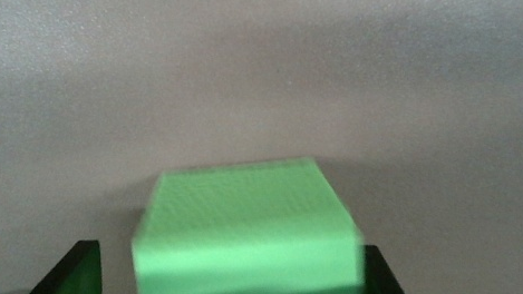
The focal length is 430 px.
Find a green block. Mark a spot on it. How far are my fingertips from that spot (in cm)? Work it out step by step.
Where the fingertips would meet: pixel (228, 266), depth ≈ 16.4 cm
Green block: pixel (248, 262), depth ≈ 11.9 cm
Ahead = object depth − fingertip depth = 11.9 − 16.4 = -4.5 cm
Right of the fingertips ≈ 0.8 cm
Down from the fingertips ≈ -1.8 cm
Straight-line distance = √(ahead² + right² + down²) = √((-4.5)² + 0.8² + (-1.8)²) = 4.9 cm
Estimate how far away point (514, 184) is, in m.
0.182
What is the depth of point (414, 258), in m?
0.184
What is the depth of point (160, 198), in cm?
14.9
